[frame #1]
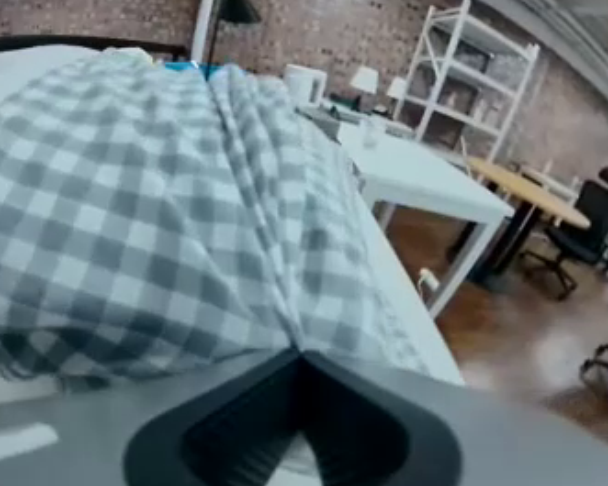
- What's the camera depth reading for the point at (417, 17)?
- about 219 cm
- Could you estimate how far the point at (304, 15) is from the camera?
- about 217 cm
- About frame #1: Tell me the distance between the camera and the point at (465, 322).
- about 152 cm
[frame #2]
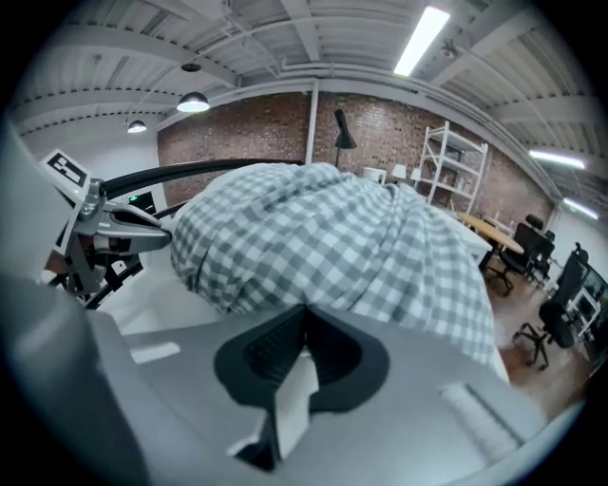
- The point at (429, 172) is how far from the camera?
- about 211 cm
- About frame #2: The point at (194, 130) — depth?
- about 286 cm
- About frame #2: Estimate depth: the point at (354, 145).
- about 75 cm
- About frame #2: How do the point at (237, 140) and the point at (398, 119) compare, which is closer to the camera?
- the point at (398, 119)
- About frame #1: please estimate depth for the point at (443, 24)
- about 209 cm
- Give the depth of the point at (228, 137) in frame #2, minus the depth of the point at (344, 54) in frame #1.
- 39 cm
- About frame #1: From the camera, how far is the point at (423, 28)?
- about 224 cm
